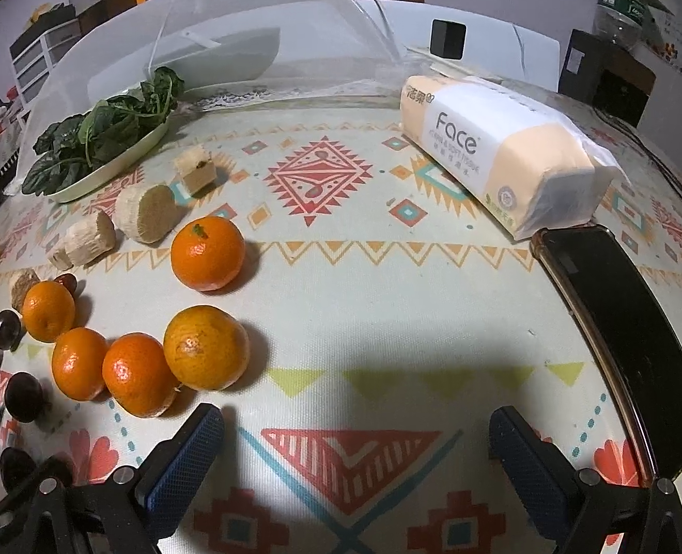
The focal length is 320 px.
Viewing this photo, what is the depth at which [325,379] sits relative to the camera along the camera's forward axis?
0.12m

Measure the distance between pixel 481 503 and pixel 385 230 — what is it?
137 mm

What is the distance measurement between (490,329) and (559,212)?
0.09 metres

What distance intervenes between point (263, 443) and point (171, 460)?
0.131 feet

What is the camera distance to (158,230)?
16.8cm

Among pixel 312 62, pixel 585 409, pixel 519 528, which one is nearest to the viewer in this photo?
pixel 519 528

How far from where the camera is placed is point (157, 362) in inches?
3.78

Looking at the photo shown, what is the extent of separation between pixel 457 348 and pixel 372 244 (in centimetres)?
6.8

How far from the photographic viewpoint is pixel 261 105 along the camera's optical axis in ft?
0.98

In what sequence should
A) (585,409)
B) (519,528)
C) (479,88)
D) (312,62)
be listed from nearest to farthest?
1. (519,528)
2. (585,409)
3. (479,88)
4. (312,62)

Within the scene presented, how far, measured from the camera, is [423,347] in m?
0.12

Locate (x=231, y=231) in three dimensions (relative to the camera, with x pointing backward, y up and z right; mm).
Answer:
(-135, 21, -49)

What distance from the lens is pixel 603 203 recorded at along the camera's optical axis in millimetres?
198

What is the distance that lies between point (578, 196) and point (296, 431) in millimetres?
189

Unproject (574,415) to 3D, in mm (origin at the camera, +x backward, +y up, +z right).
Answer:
(-98, -56, 100)

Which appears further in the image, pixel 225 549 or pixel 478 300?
pixel 478 300

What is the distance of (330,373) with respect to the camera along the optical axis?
0.390 ft

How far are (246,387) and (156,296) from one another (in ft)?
0.25

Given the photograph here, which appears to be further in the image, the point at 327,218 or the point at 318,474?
the point at 327,218

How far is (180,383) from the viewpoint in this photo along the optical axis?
105 millimetres

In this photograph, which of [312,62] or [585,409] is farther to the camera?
[312,62]

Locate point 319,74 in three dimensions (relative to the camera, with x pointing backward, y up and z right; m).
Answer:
(-0.276, 0.209, -0.024)

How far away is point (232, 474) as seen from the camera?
0.09 metres
